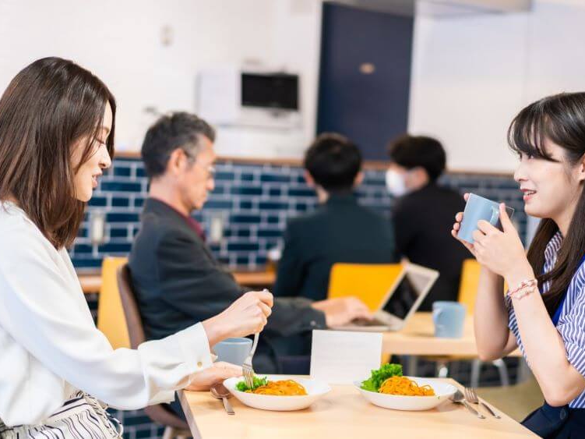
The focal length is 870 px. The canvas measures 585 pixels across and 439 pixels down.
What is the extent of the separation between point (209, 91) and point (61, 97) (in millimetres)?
4925

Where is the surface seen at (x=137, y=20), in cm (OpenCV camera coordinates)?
(-111, -143, 631)

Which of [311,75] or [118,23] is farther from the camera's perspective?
[311,75]

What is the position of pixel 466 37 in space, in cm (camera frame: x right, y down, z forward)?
(95, -99, 474)

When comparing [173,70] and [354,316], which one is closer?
[354,316]

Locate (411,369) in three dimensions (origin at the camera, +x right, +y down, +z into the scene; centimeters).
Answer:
(46, 58, 338)

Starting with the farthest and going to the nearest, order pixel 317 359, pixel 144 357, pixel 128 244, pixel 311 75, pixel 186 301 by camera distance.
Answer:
pixel 311 75
pixel 128 244
pixel 186 301
pixel 317 359
pixel 144 357

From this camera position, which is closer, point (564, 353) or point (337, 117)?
point (564, 353)

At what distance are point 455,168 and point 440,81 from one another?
53 cm

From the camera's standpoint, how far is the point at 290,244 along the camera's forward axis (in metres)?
3.40

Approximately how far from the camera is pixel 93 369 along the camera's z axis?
61.3 inches

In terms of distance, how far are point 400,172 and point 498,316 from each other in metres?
2.19

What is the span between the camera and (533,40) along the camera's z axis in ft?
13.4

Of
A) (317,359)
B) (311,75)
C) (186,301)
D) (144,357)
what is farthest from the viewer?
(311,75)

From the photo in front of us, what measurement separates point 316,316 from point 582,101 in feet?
3.88

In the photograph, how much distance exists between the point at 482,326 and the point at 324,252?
1334 millimetres

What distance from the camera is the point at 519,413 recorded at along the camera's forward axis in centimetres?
267

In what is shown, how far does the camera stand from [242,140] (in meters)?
6.50

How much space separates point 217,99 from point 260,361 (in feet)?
12.8

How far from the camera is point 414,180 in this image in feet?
13.5

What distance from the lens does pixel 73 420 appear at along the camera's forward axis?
1636mm

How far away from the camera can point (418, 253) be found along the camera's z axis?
3.96 metres

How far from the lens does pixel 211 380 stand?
1.86 m
